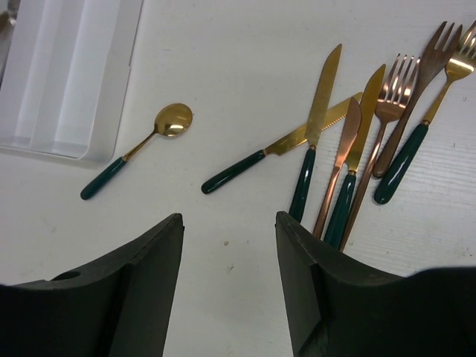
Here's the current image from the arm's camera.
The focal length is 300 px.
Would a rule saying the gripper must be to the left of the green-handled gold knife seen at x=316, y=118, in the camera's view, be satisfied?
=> Yes.
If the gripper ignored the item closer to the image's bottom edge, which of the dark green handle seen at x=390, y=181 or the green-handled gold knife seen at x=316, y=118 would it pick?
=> The green-handled gold knife.
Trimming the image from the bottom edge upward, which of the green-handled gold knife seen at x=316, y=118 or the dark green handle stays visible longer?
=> The green-handled gold knife.
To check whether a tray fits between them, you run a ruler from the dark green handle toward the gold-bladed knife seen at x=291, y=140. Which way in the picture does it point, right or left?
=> Left.
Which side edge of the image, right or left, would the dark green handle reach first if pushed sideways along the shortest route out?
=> Right.
